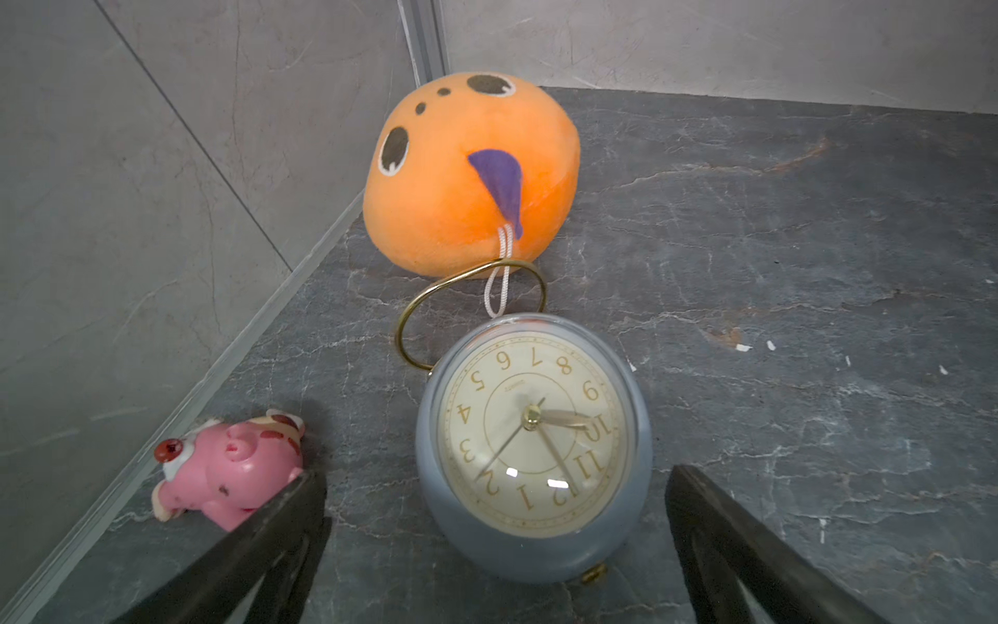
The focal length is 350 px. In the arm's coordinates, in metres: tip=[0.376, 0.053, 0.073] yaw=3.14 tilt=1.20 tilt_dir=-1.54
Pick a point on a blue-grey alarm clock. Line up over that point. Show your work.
Blue-grey alarm clock: pixel (533, 460)
Where the gripper would land: (502, 511)
Gap right in the image ≈ 0.010 m
Gap up in the image ≈ 0.014 m
Image right, in the arm's axes = (cos(yaw), sin(yaw)) = (cos(3.14), sin(3.14)) = (-1.000, 0.002)
Image up, in the arm's axes = (-sin(yaw), cos(yaw)) = (-0.002, -1.000)
Move = gap right × image right + gap up × image up = 0.010 × (-1.000, 0.002) + 0.014 × (-0.002, -1.000) = (-0.010, -0.014) m
New position = tip + move = (0.376, 0.053) + (-0.010, -0.014) = (0.366, 0.039) m
Length of the move = √((-0.010)² + (-0.014)²) = 0.017 m
Already lined up (within 0.02 m)? 0.017 < 0.02, so yes
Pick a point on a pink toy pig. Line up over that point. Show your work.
Pink toy pig: pixel (233, 476)
Where the gripper would land: (502, 511)
Gap right in the image ≈ -0.106 m
Gap up in the image ≈ 0.017 m
Image right, in the arm's axes = (cos(yaw), sin(yaw)) = (cos(3.14), sin(3.14)) = (-1.000, 0.002)
Image up, in the arm's axes = (-sin(yaw), cos(yaw)) = (-0.002, -1.000)
Move = gap right × image right + gap up × image up = -0.106 × (-1.000, 0.002) + 0.017 × (-0.002, -1.000) = (0.106, -0.017) m
New position = tip + move = (0.376, 0.053) + (0.106, -0.017) = (0.482, 0.036) m
Length of the move = √(0.106² + (-0.017)²) = 0.107 m
Already lined up (within 0.02 m)? 0.107 ≥ 0.02, so no
